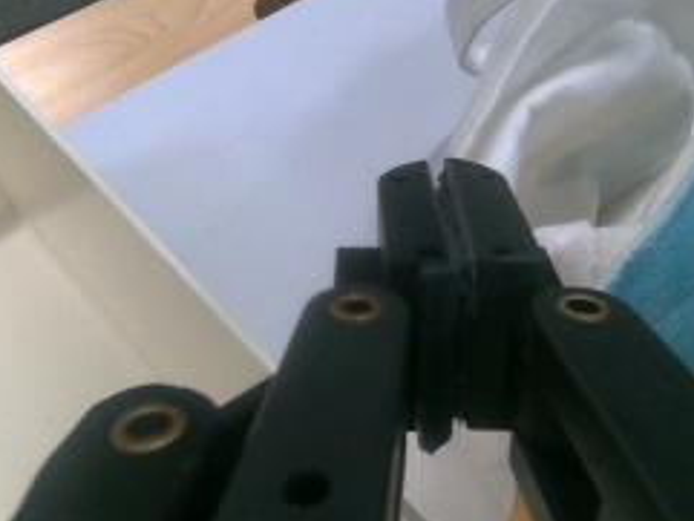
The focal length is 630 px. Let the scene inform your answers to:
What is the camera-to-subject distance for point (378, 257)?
10.0 cm

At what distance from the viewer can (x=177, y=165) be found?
331mm

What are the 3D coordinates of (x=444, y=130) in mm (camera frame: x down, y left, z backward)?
(-75, -57, -362)

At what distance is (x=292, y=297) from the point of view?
0.295 m

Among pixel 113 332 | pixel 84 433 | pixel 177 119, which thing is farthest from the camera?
pixel 177 119

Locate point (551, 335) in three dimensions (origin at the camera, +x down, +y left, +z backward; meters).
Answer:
(0.009, -0.025, -0.073)

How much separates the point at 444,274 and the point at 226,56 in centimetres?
32.6

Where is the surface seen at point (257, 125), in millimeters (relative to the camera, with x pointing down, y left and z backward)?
(-75, 48, -351)

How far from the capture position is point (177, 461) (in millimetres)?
60

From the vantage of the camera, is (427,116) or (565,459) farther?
(427,116)

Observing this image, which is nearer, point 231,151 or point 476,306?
point 476,306

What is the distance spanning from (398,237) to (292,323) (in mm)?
197

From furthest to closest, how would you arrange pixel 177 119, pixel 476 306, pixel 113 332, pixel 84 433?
pixel 177 119
pixel 113 332
pixel 476 306
pixel 84 433

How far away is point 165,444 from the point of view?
62 mm

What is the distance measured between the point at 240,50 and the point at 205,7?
7.2 centimetres

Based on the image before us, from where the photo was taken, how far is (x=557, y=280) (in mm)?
88

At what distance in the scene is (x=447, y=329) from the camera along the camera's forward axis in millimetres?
90

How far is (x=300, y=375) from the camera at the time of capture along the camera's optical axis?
69 mm

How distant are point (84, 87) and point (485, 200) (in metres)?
0.339

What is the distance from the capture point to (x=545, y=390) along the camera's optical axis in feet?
0.244

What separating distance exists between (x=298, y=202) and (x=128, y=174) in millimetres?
87

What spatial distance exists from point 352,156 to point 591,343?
283mm

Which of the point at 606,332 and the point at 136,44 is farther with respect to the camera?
the point at 136,44
